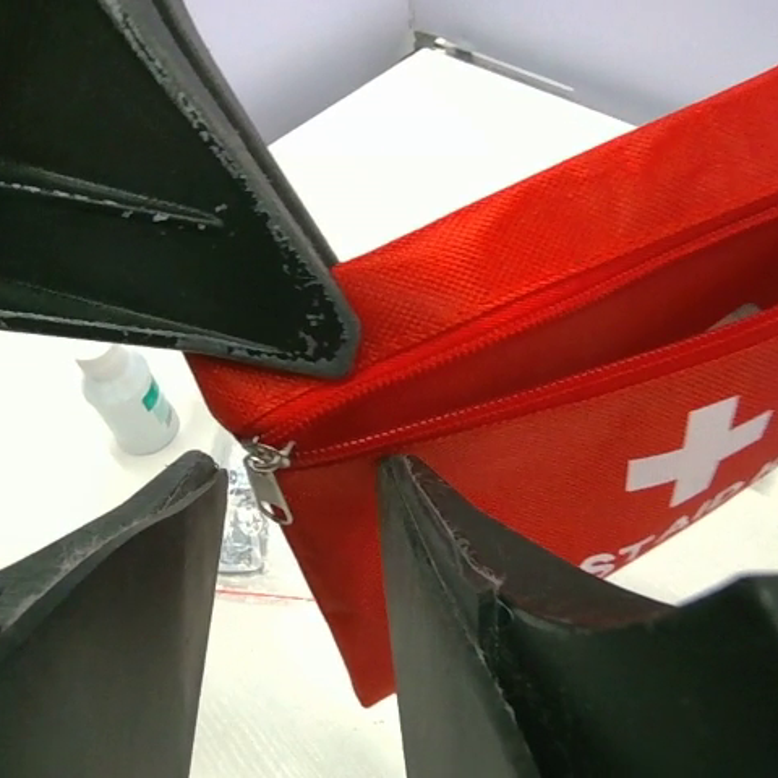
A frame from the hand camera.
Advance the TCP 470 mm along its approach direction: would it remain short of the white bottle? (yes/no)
No.

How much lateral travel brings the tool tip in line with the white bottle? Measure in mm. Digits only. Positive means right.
-116

